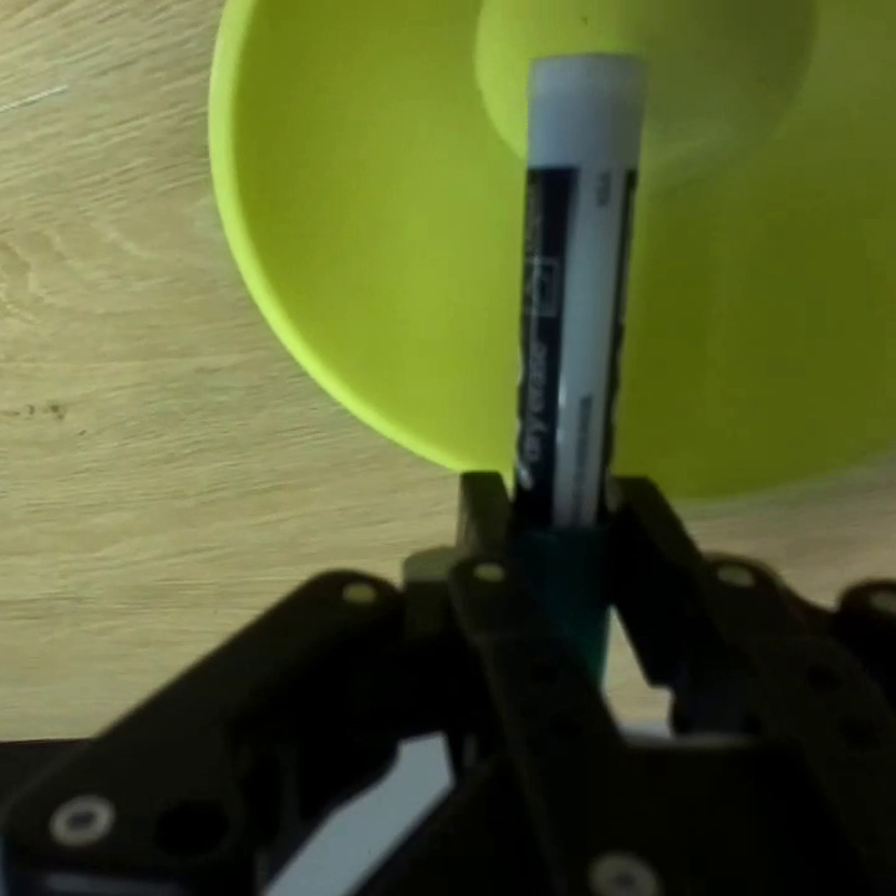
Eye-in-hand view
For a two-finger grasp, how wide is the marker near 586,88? The marker near 586,88: about 0.6in.
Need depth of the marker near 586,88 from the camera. Maybe 5.3in.
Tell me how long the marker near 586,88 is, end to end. It measures roughly 2.9in.
